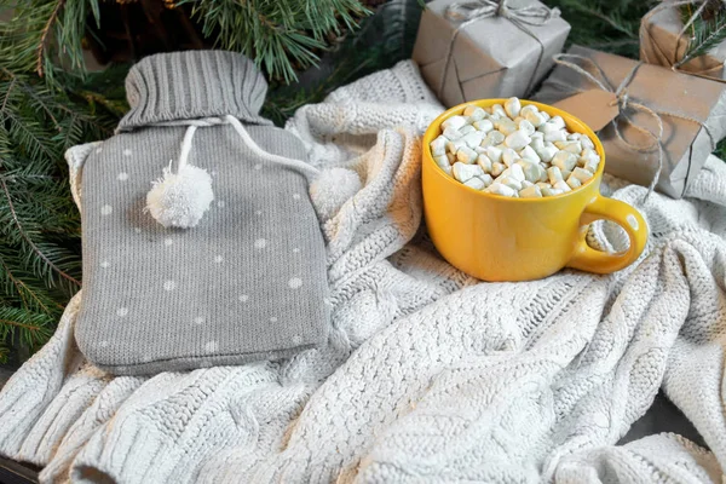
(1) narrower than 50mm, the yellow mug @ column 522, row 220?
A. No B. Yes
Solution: A
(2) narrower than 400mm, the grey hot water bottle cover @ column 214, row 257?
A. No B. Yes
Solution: B
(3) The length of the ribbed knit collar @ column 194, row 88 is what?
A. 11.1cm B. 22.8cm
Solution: A
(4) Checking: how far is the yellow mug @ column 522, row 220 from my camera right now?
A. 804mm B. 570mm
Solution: A
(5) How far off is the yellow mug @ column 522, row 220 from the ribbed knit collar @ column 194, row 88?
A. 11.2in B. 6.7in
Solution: A
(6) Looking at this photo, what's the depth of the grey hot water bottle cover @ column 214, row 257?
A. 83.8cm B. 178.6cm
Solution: A
